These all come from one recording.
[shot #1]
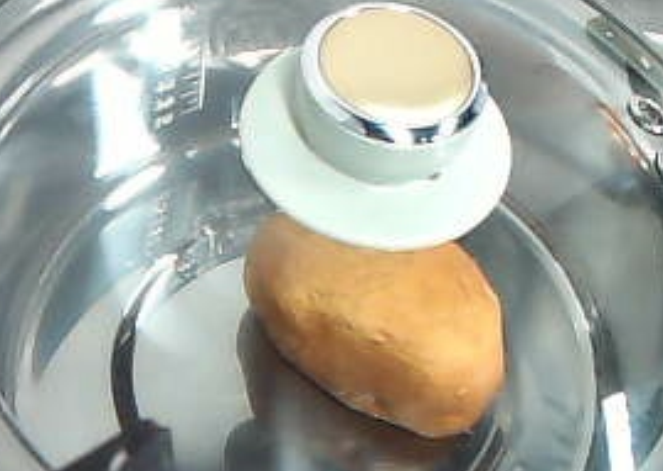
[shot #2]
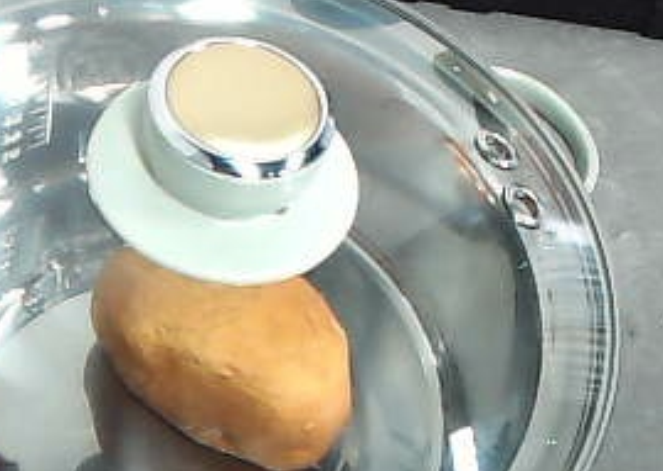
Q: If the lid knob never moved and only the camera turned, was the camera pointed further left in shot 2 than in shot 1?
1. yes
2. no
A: 2.
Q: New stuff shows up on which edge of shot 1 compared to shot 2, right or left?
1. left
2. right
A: 1.
